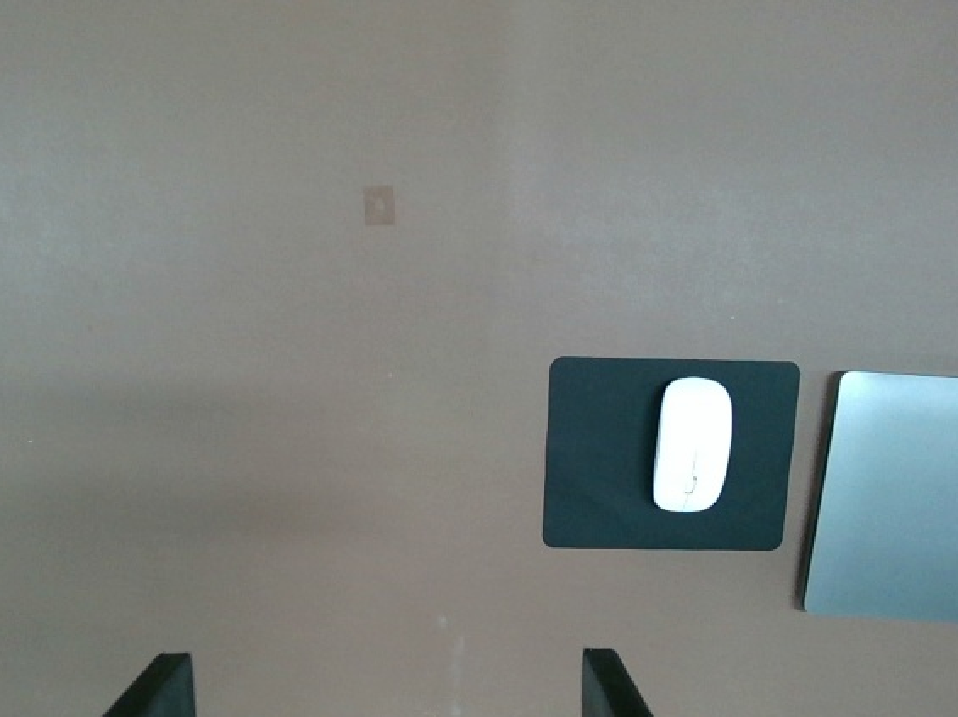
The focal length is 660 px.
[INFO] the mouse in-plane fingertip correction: right by 22.6 centimeters / up by 3.6 centimeters
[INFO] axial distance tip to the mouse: 37.9 centimeters
